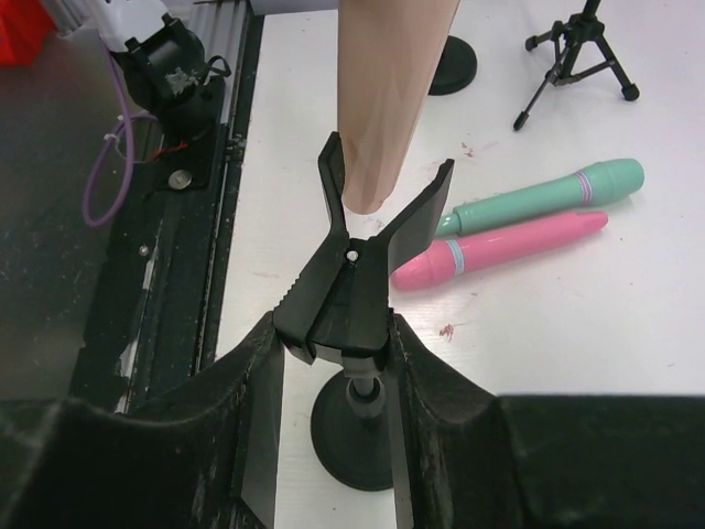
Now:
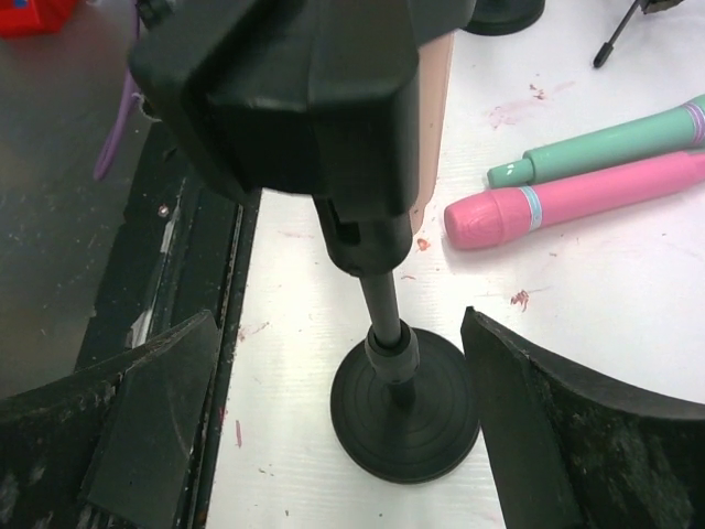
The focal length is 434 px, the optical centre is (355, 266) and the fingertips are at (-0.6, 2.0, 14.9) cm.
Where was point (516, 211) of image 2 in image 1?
[443, 261]
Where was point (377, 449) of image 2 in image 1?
[345, 462]
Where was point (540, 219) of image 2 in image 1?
[462, 267]
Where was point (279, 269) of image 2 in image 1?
[249, 304]
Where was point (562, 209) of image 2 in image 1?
[480, 259]
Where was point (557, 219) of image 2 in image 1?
[477, 267]
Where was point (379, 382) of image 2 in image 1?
[352, 414]
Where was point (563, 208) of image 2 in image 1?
[481, 258]
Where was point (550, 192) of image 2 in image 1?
[471, 244]
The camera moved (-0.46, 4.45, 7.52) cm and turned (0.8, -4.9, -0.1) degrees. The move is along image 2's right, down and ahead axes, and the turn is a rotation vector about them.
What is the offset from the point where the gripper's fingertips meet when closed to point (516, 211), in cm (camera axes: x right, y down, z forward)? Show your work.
In image 1: (443, 261)
Lens distortion: small
With the camera's turn undone = (443, 261) rotated by (-0.8, 4.9, 0.1) degrees = (482, 267)
Parallax in y = 267 − 211 = 56 px
Pixels from centre = 267 − 266 = 1 px
Depth = (focal length × move down − pixels from centre × move ahead) / parallax = (434 × 4.45 − 1 × 7.52) / 56 = (1931.3 − 7.52) / 56 = 1923.78 / 56 = 34.4 cm
Right of the camera = (x − centre x) × depth / focal length = (516 − 355) × 34.4 / 434 = 12.8 cm
Down from the camera = (y − centre y) × depth / focal length = (211 − 266) × 34.4 / 434 = -4.4 cm
From the fingertips = (right, down, depth) − fingertips = (12.8, -4.4, 34.4) − (-0.6, 2.0, 14.9) = (13.4, -6.4, 19.5) cm
Between the fingers? no
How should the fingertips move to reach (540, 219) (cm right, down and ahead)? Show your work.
In image 1: (462, 267)
Lens distortion: small
With the camera's turn undone = (462, 267) rotated by (-0.8, 4.9, 0.1) degrees = (502, 273)
Parallax in y = 273 − 219 = 54 px
Pixels from centre = 273 − 266 = 7 px
Depth = (focal length × move down − pixels from centre × move ahead) / parallax = (434 × 4.45 − 7 × 7.52) / 54 = (1931.3 − 52.64) / 54 = 1878.66 / 54 = 34.8 cm
Right of the camera = (x − centre x) × depth / focal length = (540 − 355) × 34.8 / 434 = 14.8 cm
Down from the camera = (y − centre y) × depth / focal length = (219 − 266) × 34.8 / 434 = -3.8 cm
From the fingertips = (right, down, depth) − fingertips = (14.8, -3.8, 34.8) − (-0.6, 2.0, 14.9) = (15.4, -5.8, 19.9) cm
Between the fingers? no
